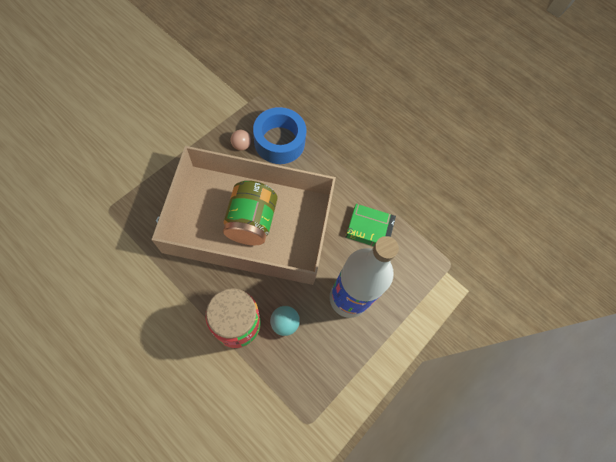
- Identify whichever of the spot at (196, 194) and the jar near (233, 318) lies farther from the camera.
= spot at (196, 194)
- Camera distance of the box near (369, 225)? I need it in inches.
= 34.0
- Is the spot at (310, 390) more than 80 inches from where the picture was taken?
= No
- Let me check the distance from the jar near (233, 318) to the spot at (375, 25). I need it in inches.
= 67.4
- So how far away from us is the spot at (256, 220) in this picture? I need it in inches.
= 30.9
